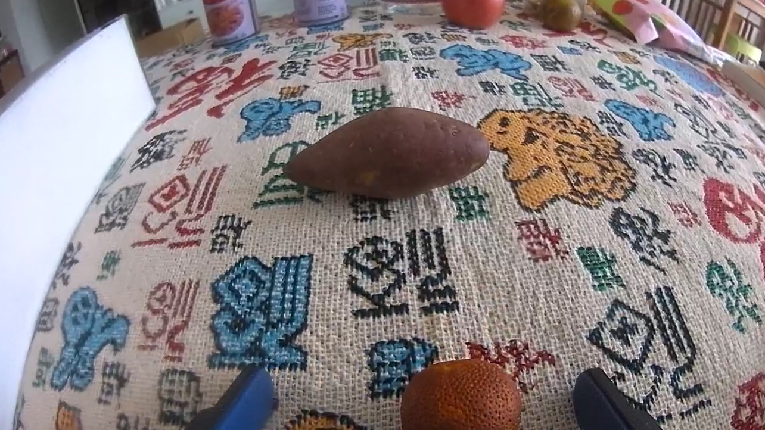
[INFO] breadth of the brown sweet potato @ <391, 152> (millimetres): 38
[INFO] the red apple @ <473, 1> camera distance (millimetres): 291
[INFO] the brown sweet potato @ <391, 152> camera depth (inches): 5.4
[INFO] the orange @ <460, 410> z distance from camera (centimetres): 8.4
